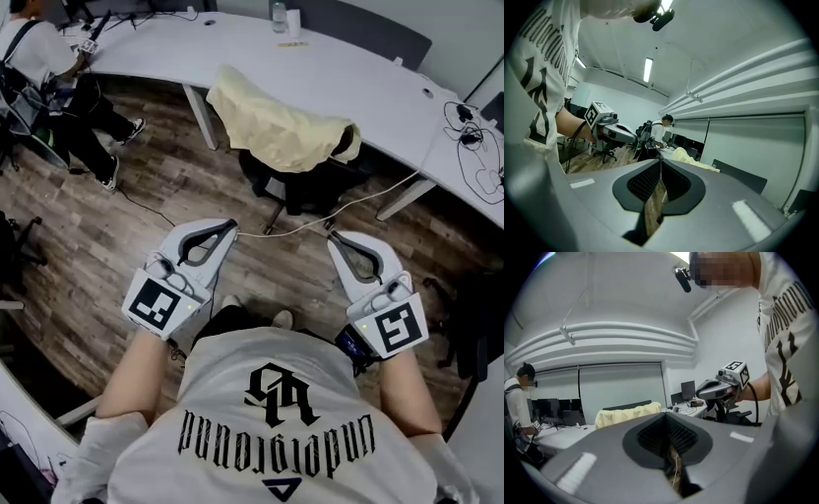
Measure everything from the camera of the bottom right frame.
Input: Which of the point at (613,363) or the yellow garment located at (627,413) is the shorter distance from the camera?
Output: yellow garment located at (627,413)
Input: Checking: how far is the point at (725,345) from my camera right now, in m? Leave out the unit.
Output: 1.278
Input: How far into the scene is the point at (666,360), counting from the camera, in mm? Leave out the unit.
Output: 1624
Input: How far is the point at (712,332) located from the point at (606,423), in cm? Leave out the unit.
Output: 233.3
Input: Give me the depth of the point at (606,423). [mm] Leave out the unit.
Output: 232
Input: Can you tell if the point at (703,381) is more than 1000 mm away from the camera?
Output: yes
